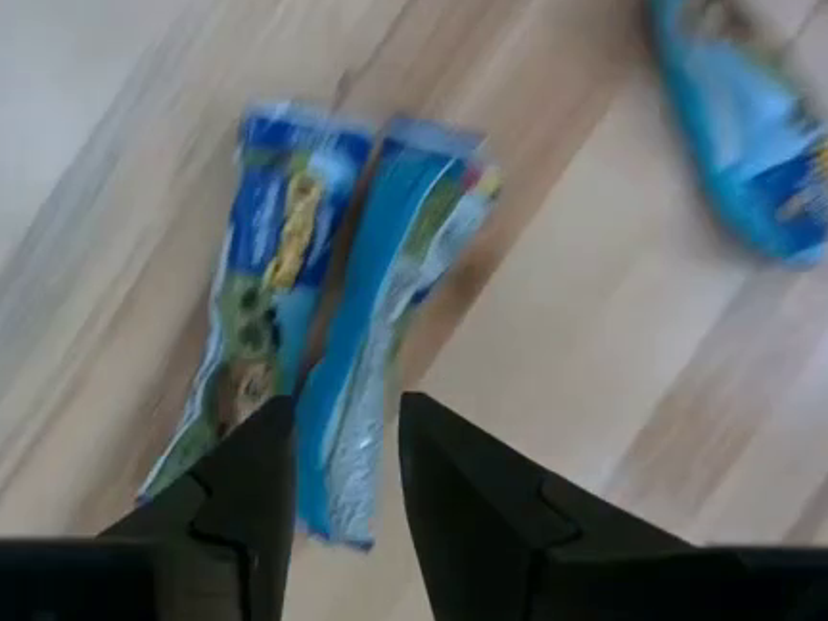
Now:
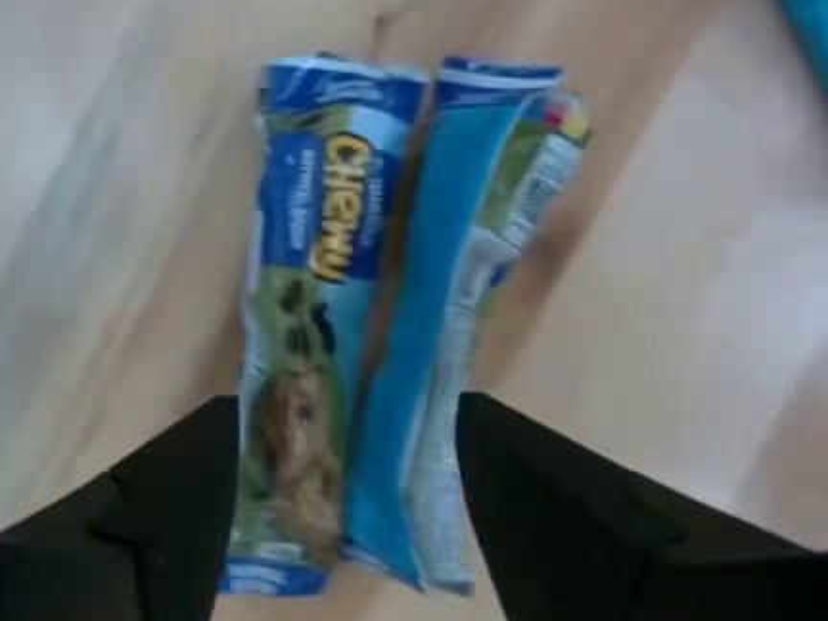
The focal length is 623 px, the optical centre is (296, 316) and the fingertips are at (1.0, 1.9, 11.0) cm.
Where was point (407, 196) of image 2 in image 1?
[350, 228]
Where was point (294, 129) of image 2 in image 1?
[265, 162]
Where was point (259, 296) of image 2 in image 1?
[223, 296]
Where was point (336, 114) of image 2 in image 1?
[299, 156]
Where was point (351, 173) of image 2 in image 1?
[306, 205]
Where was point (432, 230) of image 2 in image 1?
[368, 257]
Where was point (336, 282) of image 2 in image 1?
[285, 292]
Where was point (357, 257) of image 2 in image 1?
[303, 274]
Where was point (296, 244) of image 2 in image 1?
[257, 257]
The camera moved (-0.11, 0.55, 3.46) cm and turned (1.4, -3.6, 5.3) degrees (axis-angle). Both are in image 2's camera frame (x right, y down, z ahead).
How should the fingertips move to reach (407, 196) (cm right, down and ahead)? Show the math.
Same point in image 1: (350, 228)
Lens distortion: small
Corrected for the turn = (350, 228) rotated by (-1.4, 3.6, -5.3) degrees = (382, 236)
Shift in y = 236 - 196 = 40 px
Pixels from centre = 236 - 316 = -80 px
Depth = (focal length × move down - pixels from centre × move ahead) / shift = (623 × 0.55 - (-80) × 3.46) / 40 = (342.65 - (-276.8)) / 40 = 619.45 / 40 = 15.5 cm
Right of the camera = (x - centre x) × depth / focal length = (407 - 296) × 15.5 / 623 = 2.8 cm
Down from the camera = (y - centre y) × depth / focal length = (196 - 316) × 15.5 / 623 = -3.0 cm
Offset = (right, down, depth) - fingertips = (2.8, -3.0, 15.5) - (1.0, 1.9, 11.0) = (1.8, -4.9, 4.5) cm
If I closed now, would that point be between the fingertips? no
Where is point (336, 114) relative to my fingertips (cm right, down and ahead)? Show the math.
Same point in image 1: (299, 156)
Lens distortion: small
Corrected for the turn = (299, 156) rotated by (-1.4, 3.6, -5.3) degrees = (324, 170)
Shift in y = 170 - 114 = 56 px
Pixels from centre = 170 - 316 = -146 px
Depth = (focal length × move down - pixels from centre × move ahead) / shift = (623 × 0.55 - (-146) × 3.46) / 56 = (342.65 - (-505.16)) / 56 = 847.81 / 56 = 15.1 cm
Right of the camera = (x - centre x) × depth / focal length = (336 - 296) × 15.1 / 623 = 1.0 cm
Down from the camera = (y - centre y) × depth / focal length = (114 - 316) × 15.1 / 623 = -4.9 cm
Offset = (right, down, depth) - fingertips = (1.0, -4.9, 15.1) - (1.0, 1.9, 11.0) = (0.0, -6.8, 4.1) cm
If I closed now, would that point be between the fingertips? no
